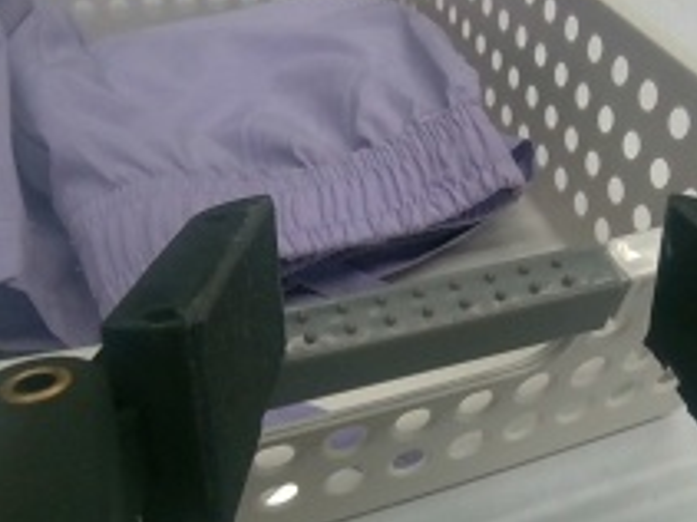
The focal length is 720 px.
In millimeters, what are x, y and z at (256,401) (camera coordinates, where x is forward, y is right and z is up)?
(93, -12, -18)

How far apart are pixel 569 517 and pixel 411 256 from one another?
9.5 cm

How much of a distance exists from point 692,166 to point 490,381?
0.084 m

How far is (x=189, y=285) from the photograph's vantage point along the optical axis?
8.4 cm

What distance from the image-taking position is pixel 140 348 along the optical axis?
7.7cm

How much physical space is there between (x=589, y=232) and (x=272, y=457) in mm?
136

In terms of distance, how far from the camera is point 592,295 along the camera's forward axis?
0.118 metres

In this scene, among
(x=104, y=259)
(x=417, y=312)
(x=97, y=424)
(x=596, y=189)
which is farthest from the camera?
(x=596, y=189)

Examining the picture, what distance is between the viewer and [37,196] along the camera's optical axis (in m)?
0.231

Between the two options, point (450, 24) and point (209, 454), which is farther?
point (450, 24)

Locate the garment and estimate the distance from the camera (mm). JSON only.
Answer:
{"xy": [229, 133], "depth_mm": 252}

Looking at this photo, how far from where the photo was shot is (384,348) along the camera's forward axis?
0.362 ft

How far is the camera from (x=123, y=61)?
30.2 centimetres

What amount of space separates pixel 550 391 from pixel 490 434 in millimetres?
18

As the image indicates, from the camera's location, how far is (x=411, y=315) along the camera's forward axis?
11.2 centimetres

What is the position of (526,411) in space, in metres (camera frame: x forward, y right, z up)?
(0.164, 0.042, -0.036)

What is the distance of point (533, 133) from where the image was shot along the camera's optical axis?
0.260 m

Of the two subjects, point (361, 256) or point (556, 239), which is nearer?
point (361, 256)
